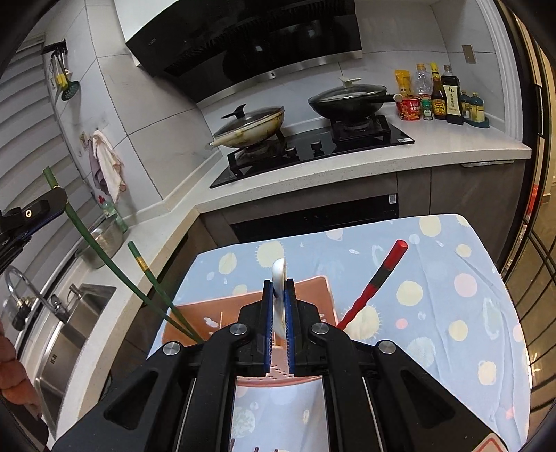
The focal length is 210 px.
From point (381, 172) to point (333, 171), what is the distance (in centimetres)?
13.9

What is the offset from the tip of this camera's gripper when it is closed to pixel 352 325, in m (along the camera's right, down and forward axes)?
(0.108, 0.101, 0.159)

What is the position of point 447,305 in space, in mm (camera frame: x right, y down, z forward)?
(258, 110, 243)

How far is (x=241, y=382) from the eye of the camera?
25.6 cm

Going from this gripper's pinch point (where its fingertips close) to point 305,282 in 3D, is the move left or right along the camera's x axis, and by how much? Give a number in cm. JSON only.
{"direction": "right", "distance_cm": 2.4}

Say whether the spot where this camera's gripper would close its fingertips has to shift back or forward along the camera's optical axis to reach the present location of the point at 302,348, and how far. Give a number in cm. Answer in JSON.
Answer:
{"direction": "back", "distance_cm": 6.1}

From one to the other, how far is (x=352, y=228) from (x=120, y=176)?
89.0cm

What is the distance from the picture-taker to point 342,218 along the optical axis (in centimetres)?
68.6

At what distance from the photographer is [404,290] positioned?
29.8 centimetres

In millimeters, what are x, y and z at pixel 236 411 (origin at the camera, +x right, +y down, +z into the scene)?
(-62, 257, 228)

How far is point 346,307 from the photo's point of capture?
1.039 ft

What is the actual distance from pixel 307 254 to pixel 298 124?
0.872 meters

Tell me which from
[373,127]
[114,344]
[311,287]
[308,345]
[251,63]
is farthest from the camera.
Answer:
[251,63]

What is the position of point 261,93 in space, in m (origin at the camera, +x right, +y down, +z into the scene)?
(-0.092, -0.729, 0.951)

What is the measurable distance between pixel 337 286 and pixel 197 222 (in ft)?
1.874

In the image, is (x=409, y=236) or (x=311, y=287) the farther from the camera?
(x=409, y=236)

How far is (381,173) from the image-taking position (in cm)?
54.8

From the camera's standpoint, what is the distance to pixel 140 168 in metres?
0.672

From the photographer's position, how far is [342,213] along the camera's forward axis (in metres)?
0.674

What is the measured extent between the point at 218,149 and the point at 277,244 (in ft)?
3.174

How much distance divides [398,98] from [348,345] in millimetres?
577

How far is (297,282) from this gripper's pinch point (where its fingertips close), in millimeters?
83

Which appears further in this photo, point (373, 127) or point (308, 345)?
point (373, 127)

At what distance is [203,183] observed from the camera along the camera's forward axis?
89.5 cm

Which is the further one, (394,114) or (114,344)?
(394,114)

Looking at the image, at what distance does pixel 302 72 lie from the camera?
33.44 inches

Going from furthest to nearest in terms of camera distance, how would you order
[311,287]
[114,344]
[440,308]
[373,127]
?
[373,127]
[114,344]
[440,308]
[311,287]
